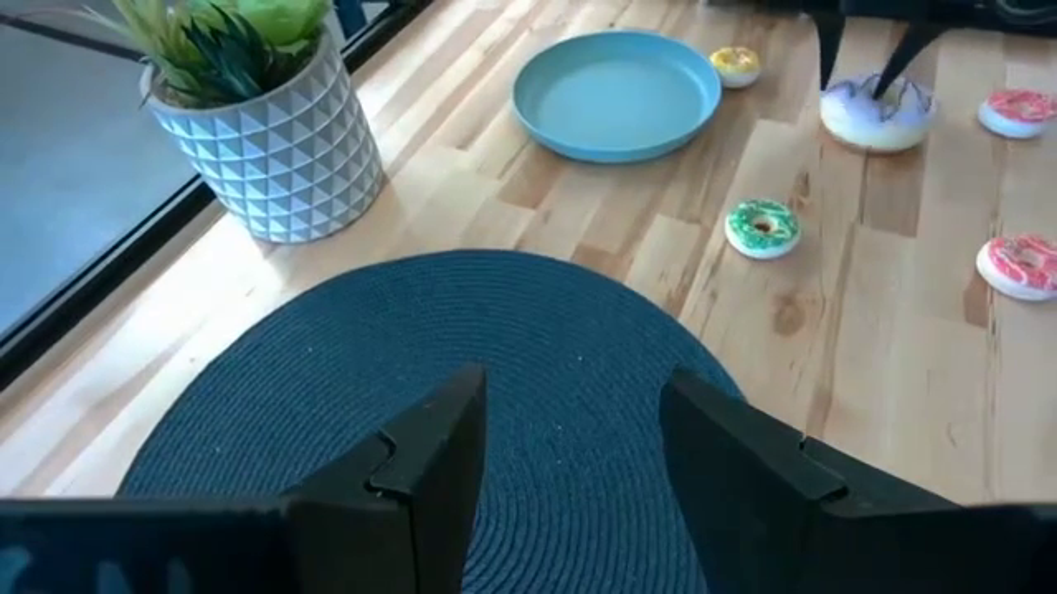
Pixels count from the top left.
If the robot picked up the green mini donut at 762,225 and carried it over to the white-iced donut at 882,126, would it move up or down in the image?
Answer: Up
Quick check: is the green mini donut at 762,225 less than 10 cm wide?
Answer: Yes
